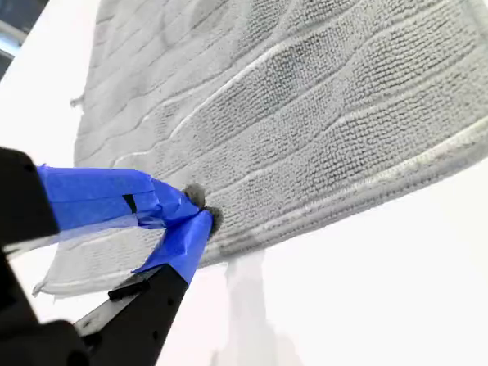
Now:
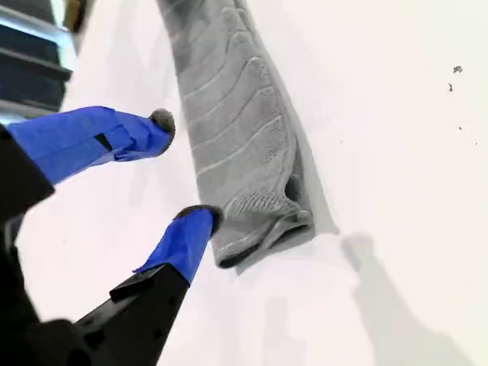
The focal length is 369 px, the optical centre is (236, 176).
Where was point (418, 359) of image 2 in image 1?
out of view
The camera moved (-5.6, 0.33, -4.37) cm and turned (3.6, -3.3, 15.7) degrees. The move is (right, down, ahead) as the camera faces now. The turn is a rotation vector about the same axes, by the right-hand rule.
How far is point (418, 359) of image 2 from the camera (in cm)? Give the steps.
Match in image 1: out of view, so can't triangulate
Depth ~ 16.5 cm
